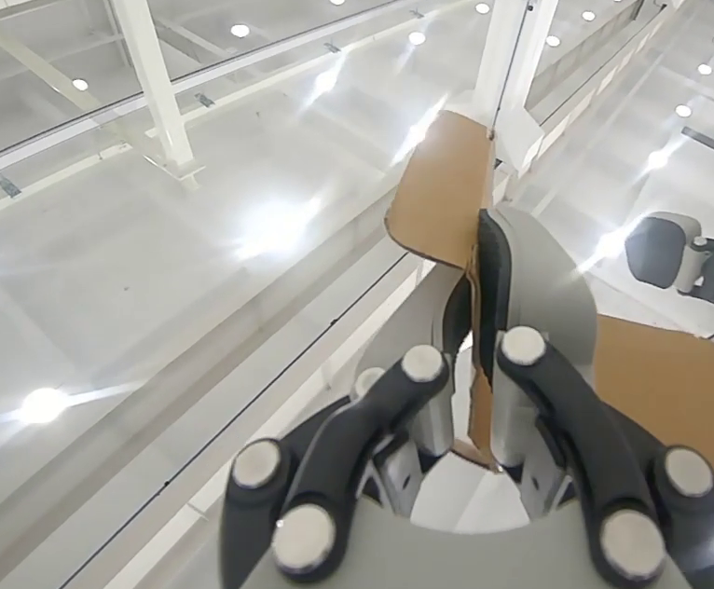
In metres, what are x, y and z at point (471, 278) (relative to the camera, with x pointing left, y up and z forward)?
(-0.031, 0.004, 0.112)

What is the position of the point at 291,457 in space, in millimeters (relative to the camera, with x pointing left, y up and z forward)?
(10, -27, 81)

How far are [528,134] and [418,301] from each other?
5489 millimetres

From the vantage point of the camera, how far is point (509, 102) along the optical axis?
4.84 meters

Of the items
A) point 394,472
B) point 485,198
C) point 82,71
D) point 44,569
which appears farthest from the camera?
point 82,71

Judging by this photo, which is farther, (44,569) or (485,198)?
(44,569)

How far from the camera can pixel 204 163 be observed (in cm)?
495.4

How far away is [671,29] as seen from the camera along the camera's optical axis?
5.54m

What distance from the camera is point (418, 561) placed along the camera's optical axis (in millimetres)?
60

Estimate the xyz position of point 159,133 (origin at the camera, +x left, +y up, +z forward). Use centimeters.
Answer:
(177.9, 149.0, 435.0)

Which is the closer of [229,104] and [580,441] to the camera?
[580,441]

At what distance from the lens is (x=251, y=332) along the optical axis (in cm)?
463.9

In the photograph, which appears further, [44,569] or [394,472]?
[44,569]

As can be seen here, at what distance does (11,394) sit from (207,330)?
1508 millimetres

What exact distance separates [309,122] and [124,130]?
1893 mm

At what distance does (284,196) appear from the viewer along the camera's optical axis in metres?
4.90

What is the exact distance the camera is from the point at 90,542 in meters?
3.71

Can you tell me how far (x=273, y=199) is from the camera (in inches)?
192.13

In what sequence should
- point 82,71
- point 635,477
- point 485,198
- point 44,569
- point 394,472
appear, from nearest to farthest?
point 635,477, point 394,472, point 485,198, point 44,569, point 82,71

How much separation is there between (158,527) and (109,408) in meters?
1.04

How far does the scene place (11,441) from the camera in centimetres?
395.1

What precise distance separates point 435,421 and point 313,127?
5558mm

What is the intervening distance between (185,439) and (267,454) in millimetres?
4415
